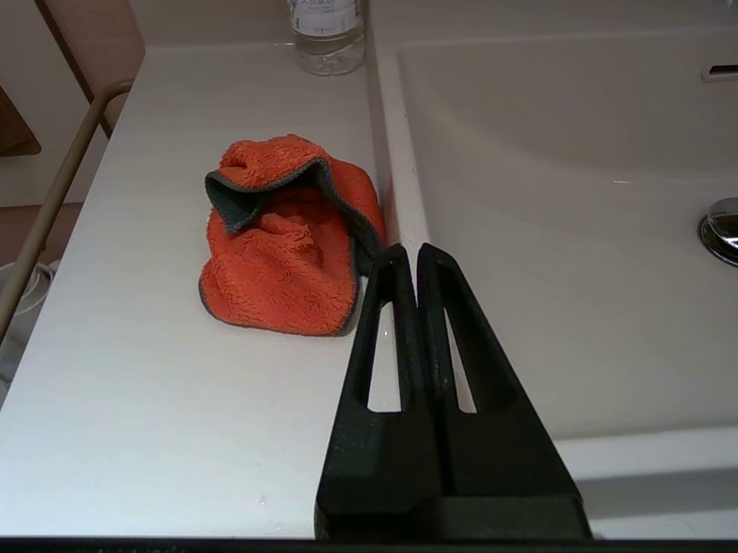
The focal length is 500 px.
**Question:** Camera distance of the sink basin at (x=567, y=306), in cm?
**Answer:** About 36.3cm

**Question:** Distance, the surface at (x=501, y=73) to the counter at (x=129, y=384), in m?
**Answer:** About 0.353m

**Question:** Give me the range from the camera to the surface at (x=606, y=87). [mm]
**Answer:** About 416mm

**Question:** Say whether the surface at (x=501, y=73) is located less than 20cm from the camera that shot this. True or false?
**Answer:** False

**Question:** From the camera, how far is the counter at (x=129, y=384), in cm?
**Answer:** About 27.0cm

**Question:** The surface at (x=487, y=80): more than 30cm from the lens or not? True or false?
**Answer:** True

